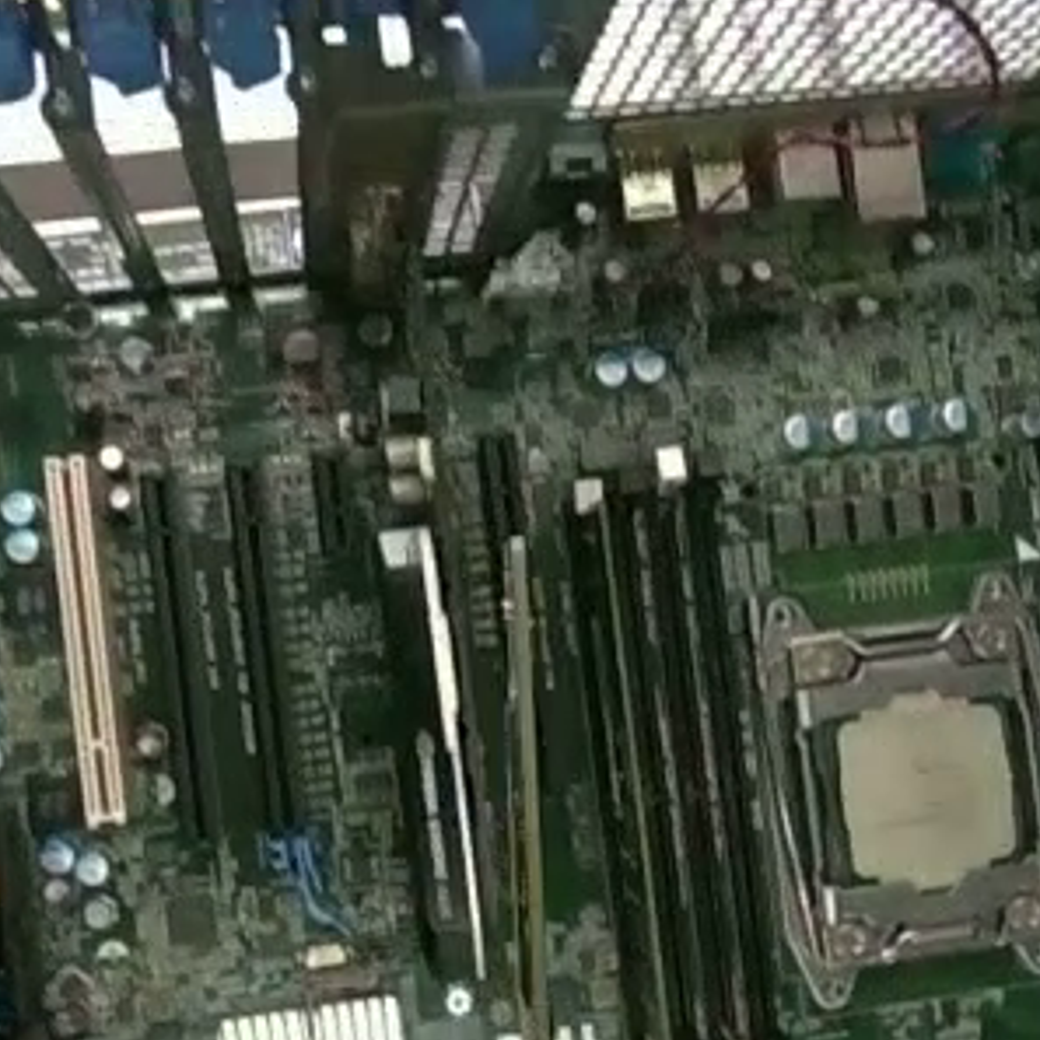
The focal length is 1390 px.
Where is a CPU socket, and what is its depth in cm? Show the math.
Position in the image: (926, 807)
Opposite edges: (903, 627), (941, 954)
Span in pixels = sqrt((941 - 903)**2 + (954 - 627)**2) = 329 px
Physical span ~ 8.2 cm
Depth = focal length * physical span / span in pixels = 1390 * 8.2 / 329 = 34.6 cm
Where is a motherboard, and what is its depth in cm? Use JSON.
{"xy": [824, 470], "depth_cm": 35.1}
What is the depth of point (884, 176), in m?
0.325
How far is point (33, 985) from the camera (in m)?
0.314
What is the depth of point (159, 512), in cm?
33.1
